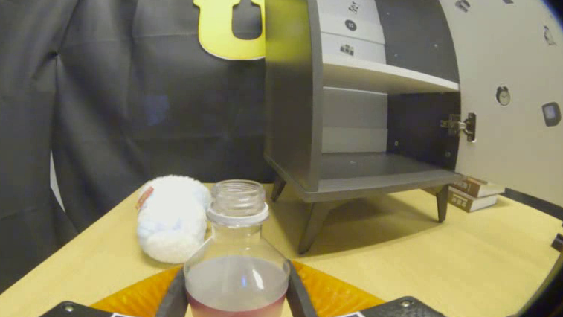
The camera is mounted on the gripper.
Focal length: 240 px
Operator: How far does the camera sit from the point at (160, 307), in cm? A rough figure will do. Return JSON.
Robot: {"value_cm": 8}
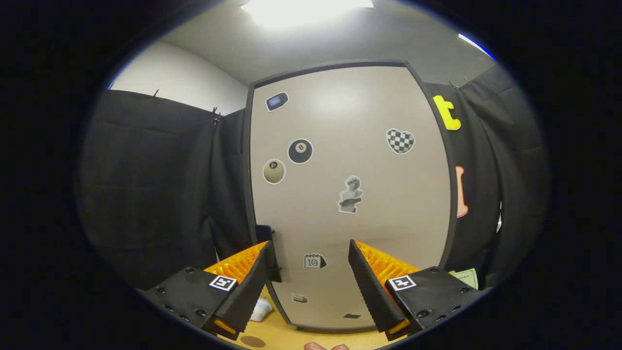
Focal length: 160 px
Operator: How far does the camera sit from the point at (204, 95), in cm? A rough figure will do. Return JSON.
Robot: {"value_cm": 147}
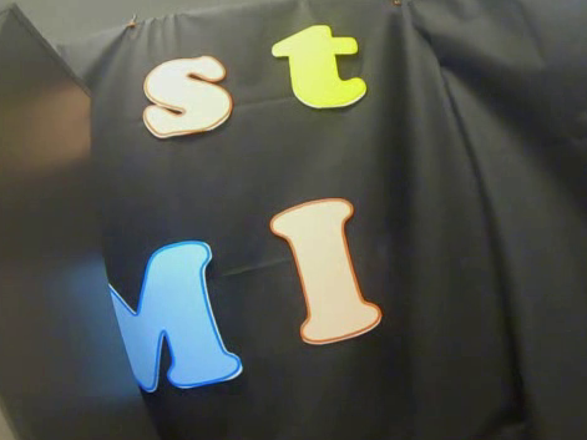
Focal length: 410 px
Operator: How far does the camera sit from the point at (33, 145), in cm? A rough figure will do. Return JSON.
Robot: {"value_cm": 41}
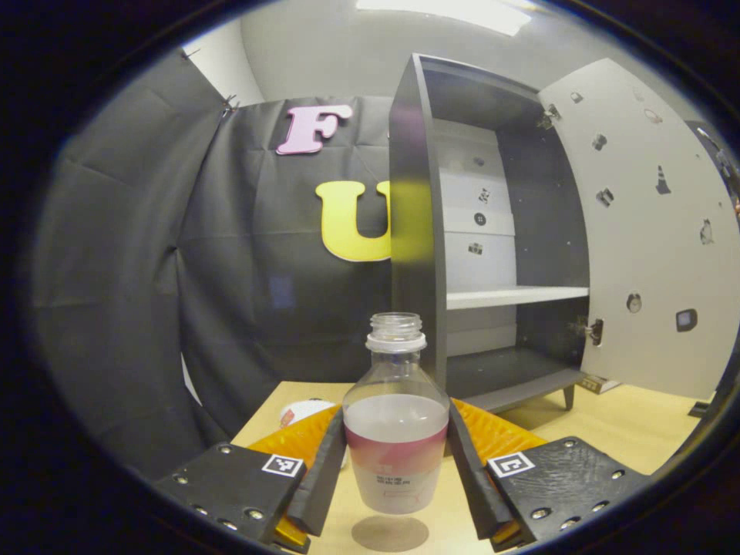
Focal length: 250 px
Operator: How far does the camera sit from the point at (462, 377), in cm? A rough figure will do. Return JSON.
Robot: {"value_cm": 46}
